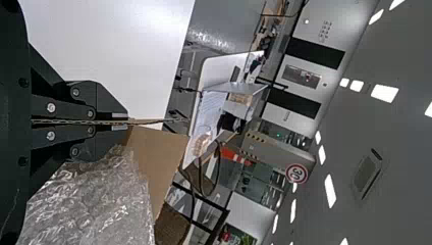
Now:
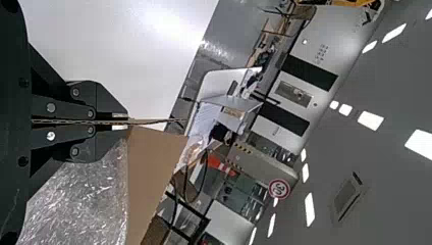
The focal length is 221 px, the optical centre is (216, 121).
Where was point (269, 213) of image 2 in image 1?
[289, 199]
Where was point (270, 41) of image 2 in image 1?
[270, 24]
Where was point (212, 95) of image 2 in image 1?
[214, 83]
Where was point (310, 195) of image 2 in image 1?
[329, 177]
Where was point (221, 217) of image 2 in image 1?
[242, 208]
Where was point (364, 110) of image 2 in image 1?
[376, 84]
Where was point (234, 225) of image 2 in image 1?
[256, 214]
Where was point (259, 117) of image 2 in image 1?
[268, 105]
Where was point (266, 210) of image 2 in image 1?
[286, 197]
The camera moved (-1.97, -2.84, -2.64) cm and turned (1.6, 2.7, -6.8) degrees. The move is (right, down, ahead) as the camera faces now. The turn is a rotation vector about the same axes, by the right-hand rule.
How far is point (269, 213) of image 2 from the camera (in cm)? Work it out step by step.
Same point in image 1: (289, 199)
Lens distortion: small
Without the rotation = (289, 199) rotated by (-1.6, -2.7, 6.8) degrees = (268, 212)
Parallax in x = 268 - 269 = -1 px, too small to triangulate
Depth by eye ≈ 911.7 cm
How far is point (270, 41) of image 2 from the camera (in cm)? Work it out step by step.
Same point in image 1: (270, 24)
Lens distortion: small
Without the rotation = (270, 24) rotated by (-1.6, -2.7, 6.8) degrees = (269, 39)
Parallax in y = 39 - 41 = -2 px, too small to triangulate
Depth by eye ≈ 495.6 cm
